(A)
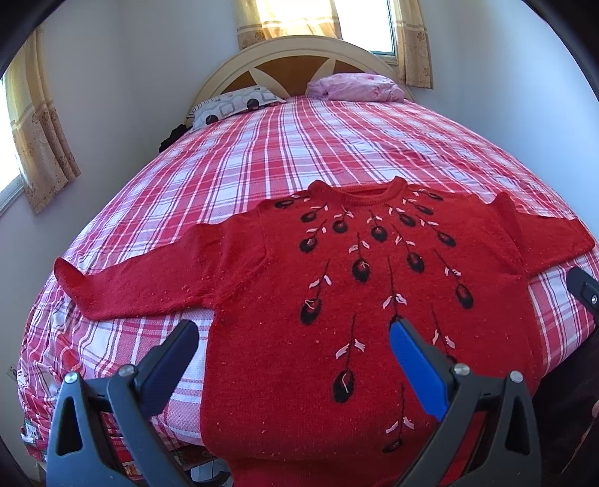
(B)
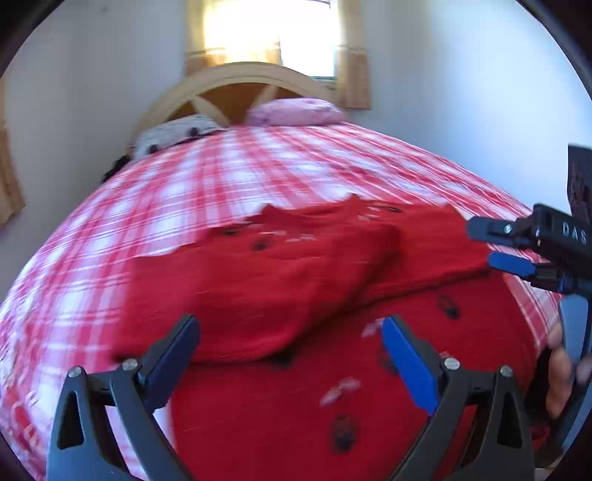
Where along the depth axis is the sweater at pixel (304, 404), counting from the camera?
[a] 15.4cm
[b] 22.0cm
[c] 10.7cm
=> [a]
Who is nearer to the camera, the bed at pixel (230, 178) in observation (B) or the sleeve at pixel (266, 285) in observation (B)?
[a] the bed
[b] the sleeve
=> [b]
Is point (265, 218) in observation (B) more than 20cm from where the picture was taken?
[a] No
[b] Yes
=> [b]
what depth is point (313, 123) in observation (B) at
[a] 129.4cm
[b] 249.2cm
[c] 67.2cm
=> [a]
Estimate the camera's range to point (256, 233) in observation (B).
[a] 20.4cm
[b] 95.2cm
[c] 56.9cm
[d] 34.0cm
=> [d]
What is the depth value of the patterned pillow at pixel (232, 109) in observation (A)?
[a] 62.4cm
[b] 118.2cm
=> [b]
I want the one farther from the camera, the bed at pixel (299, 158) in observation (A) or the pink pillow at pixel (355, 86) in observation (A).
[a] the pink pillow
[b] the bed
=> [a]
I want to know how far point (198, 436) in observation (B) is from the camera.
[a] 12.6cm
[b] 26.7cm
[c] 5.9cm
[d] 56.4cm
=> [a]
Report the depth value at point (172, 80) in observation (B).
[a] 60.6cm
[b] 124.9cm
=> [b]
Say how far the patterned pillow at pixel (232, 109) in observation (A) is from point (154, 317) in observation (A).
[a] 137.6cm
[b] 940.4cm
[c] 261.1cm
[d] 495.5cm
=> [a]
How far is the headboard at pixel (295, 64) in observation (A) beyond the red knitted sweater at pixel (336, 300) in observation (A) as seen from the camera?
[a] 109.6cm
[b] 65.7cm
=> [a]
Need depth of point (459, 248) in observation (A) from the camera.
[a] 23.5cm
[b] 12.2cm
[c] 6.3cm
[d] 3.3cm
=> [a]
